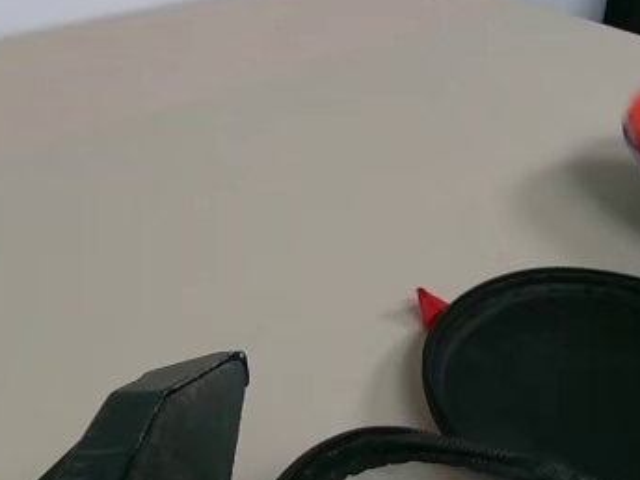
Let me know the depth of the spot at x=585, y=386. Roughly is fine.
27cm
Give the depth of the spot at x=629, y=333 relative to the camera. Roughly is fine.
30cm
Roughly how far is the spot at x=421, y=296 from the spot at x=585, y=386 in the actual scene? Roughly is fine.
8cm
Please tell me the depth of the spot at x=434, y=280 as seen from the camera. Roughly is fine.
34cm
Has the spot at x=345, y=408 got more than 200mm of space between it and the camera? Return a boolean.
True
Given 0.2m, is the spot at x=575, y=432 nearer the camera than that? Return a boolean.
False
